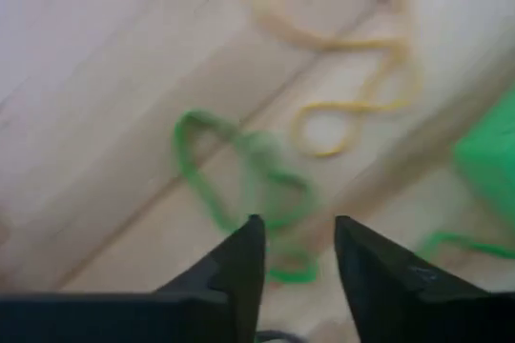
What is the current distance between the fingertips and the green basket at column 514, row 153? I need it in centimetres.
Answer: 7.0
